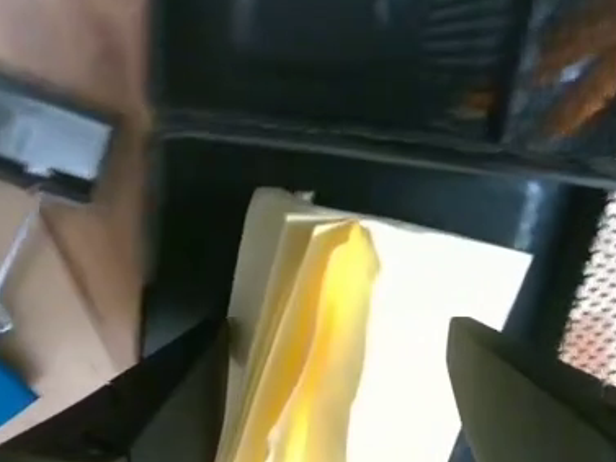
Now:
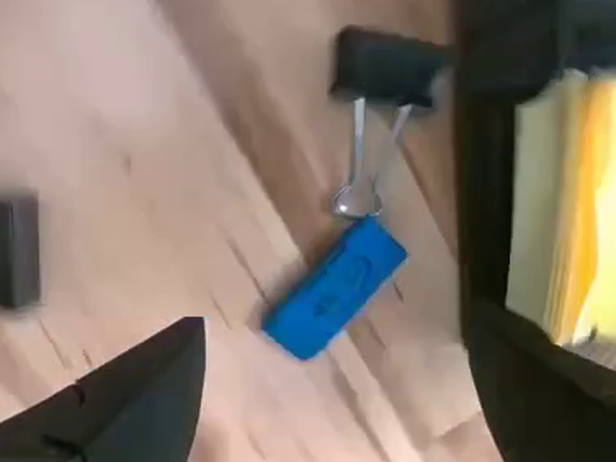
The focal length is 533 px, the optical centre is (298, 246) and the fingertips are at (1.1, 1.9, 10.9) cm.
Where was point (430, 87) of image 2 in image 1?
[90, 163]
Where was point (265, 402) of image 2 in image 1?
out of view
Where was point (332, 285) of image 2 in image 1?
out of view
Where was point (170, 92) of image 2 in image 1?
out of view
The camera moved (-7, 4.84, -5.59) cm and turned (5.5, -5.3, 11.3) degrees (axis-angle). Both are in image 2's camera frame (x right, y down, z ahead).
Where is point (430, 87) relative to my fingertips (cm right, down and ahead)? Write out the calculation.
In image 1: (90, 163)
Lens distortion: small
With the camera's turn undone = (90, 163) rotated by (-5.5, 5.3, -11.3) degrees = (139, 252)
Shift in x = 139 − 430 = -291 px
Pixels from centre = 139 − 298 = -159 px
Depth = (focal length × move right − pixels from centre × move ahead) / shift = (533 × (-7) − (-159) × (-5.59)) / (-291) = (-3731 − 888.81) / (-291) = -4619.81 / (-291) = 15.9 cm
Right of the camera = (x − centre x) × depth / focal length = (430 − 298) × 15.9 / 533 = 3.9 cm
Down from the camera = (y − centre y) × depth / focal length = (87 − 246) × 15.9 / 533 = -4.7 cm
From the fingertips = (right, down, depth) − fingertips = (3.9, -4.7, 15.9) − (1.1, 1.9, 10.9) = (2.8, -6.6, 5.0) cm
Between the fingers? no
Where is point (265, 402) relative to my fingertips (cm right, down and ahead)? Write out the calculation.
In image 1: out of view, so can't triangulate
Estimated depth ≈ 17.3 cm
Right of the camera = (x − centre x) × depth / focal length = (265 − 298) × 17.3 / 533 = -1.1 cm
Down from the camera = (y − centre y) × depth / focal length = (402 − 246) × 17.3 / 533 = 5.1 cm
From the fingertips = (right, down, depth) − fingertips = (-1.1, 5.1, 17.3) − (1.1, 1.9, 10.9) = (-2.2, 3.2, 6.4) cm
Between the fingers? no
